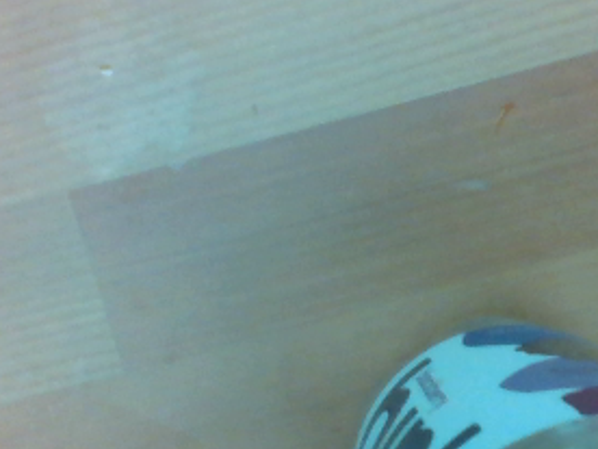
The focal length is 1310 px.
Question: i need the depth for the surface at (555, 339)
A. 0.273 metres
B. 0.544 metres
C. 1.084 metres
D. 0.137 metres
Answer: A

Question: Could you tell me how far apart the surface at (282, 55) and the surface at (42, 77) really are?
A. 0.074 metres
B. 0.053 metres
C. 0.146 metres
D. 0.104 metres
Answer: B

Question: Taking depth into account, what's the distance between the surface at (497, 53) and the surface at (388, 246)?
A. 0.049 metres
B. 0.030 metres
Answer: A

